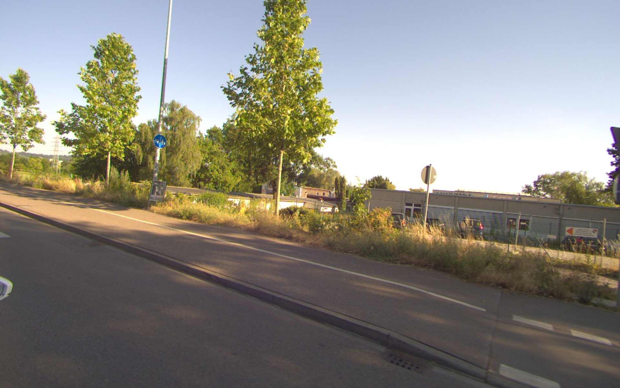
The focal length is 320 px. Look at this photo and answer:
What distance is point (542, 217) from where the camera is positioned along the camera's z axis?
3277 cm

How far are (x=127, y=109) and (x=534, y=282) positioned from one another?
19152 mm

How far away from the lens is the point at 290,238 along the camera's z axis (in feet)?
31.0

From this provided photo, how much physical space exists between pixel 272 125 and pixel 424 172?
17.1ft

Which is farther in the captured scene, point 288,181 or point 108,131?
point 288,181

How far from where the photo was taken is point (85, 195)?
16416mm

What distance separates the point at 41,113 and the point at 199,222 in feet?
77.2

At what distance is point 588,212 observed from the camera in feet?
102

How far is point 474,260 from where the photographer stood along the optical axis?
6.82m

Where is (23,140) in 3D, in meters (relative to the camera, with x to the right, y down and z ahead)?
(-21.70, -4.53, 24.04)

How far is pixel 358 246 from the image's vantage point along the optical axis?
8.25 m

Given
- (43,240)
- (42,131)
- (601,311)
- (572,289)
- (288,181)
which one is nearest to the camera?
(601,311)

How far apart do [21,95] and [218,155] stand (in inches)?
1572

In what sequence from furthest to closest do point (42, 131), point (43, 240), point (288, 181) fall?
point (288, 181)
point (42, 131)
point (43, 240)

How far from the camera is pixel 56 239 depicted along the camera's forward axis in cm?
726

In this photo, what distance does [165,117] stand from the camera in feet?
187

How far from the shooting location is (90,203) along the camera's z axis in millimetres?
14041

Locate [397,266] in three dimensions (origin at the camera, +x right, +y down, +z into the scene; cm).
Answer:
(195, 138, 719)

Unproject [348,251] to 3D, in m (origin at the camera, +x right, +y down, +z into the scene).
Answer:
(0.94, 1.20, 8.17)

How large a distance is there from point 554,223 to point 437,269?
3329 centimetres

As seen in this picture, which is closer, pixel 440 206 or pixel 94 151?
pixel 94 151

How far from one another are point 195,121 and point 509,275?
56.9m

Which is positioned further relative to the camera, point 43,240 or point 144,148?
point 144,148
